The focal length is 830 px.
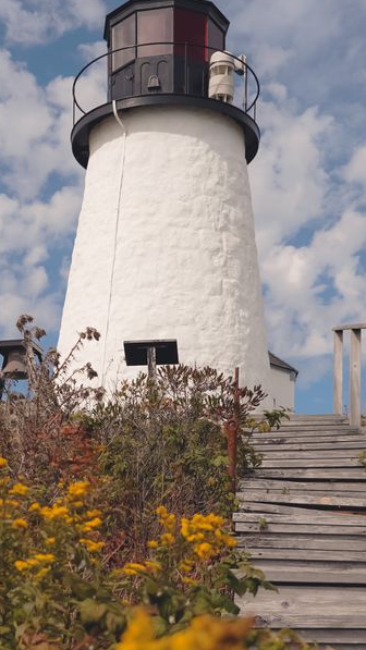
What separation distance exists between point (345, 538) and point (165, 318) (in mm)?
8930

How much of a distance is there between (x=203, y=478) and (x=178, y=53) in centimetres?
1092

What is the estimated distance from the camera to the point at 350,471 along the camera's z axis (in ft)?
27.4

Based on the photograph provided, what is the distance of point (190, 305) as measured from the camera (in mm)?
14990

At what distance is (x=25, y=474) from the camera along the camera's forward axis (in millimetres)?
6697

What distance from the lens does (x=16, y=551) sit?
3127 mm

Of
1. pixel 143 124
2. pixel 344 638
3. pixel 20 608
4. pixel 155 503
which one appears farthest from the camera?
pixel 143 124

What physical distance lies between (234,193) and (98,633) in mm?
14367

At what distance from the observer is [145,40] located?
16.5m

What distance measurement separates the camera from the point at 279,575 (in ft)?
17.5

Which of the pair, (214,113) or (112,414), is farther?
(214,113)

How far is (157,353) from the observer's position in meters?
14.8

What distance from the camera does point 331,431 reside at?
11090 mm

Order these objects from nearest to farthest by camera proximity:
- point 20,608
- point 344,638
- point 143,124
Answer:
1. point 20,608
2. point 344,638
3. point 143,124

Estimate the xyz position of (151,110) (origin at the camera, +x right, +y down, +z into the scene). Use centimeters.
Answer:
(-60, -416, 1572)

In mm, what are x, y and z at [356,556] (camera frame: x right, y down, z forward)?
(1147, 1536, 5764)

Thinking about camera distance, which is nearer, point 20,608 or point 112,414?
point 20,608

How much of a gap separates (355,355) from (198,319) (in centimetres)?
436

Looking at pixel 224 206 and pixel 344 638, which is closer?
pixel 344 638

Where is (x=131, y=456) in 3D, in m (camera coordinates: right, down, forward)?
(-0.54, 1.34, 8.59)

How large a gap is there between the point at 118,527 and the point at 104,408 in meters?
4.17

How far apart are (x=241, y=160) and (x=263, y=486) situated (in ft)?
33.4

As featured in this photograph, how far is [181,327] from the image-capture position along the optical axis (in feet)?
48.8
